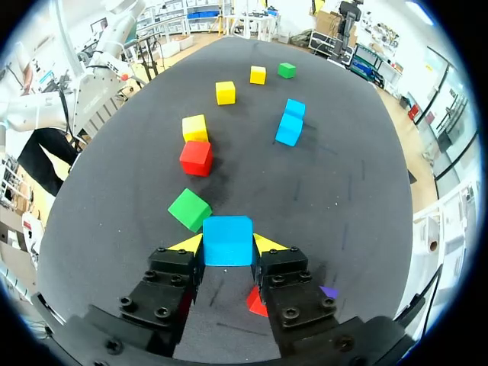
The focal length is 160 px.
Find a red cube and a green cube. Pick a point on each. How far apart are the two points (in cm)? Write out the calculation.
Red cube: pixel (256, 301), depth ≈ 10.6 cm
Green cube: pixel (189, 210), depth ≈ 14.3 cm
Gap in the image plane ≈ 9.6 cm
Depth gap = 14.3 - 10.6 = 3.7 cm
Total distance = √(gap in the image plane² + depth gap²) = √(9.6² + 3.7²) = 10.3 cm
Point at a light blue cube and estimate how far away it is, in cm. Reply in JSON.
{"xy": [227, 240], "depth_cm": 8.5}
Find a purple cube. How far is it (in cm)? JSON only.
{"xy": [330, 290], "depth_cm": 10.4}
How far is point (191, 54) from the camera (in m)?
0.392
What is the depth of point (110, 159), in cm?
20.9
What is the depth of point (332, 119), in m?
0.245
